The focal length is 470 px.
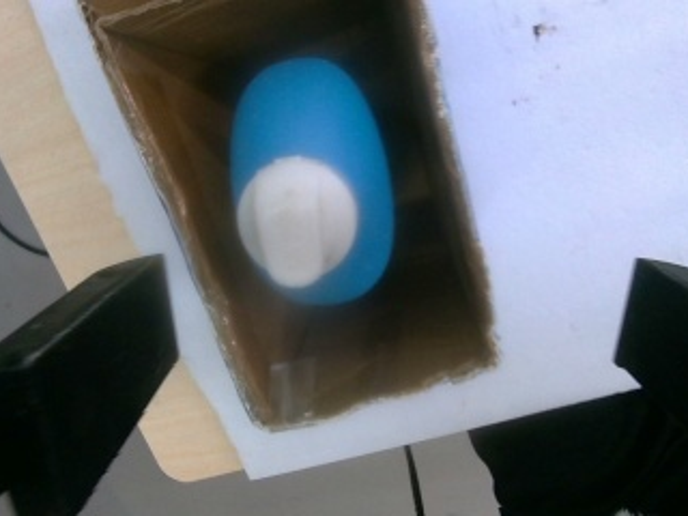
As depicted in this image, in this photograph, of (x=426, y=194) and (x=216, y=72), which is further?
(x=426, y=194)

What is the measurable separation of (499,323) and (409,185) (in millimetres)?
119

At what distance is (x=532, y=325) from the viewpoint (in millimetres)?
330

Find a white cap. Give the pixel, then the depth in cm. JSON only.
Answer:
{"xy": [297, 220], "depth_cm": 11.8}

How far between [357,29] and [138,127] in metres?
0.179

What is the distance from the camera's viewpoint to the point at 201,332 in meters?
0.358

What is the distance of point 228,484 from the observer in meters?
1.184

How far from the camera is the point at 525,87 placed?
0.289m

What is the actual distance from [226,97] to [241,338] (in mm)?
130

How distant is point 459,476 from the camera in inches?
44.10

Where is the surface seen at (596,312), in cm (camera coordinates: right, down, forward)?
(17.6, 3.8, 32.3)

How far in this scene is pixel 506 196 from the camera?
0.307 m

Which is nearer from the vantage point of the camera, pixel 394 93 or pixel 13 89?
pixel 394 93

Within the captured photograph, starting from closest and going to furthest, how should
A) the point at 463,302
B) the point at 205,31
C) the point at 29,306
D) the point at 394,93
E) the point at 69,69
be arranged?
the point at 205,31
the point at 463,302
the point at 394,93
the point at 69,69
the point at 29,306

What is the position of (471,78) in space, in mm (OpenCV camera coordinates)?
(80, -112, 290)

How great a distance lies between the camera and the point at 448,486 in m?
1.134

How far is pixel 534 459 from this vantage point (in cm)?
45.9

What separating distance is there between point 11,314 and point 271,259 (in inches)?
49.85
